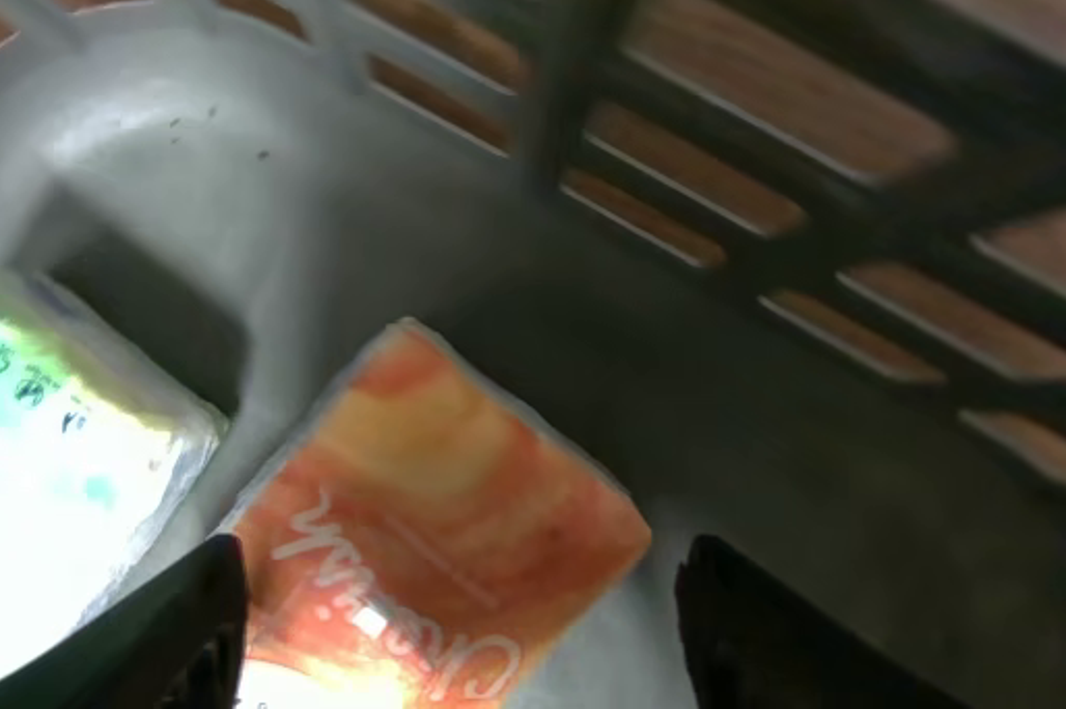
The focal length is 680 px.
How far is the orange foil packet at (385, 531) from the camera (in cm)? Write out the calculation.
Actual size ≈ 4.8 cm
Endpoints: (289, 455), (542, 657)
Size in the image = √((542 - 289)² + (657 - 455)²) = 324 px
Depth = focal length · actual size / size in the image = 680 · 4.8 / 324 = 10.1 cm
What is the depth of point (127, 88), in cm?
12.6
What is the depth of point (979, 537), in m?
0.115
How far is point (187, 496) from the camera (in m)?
0.127
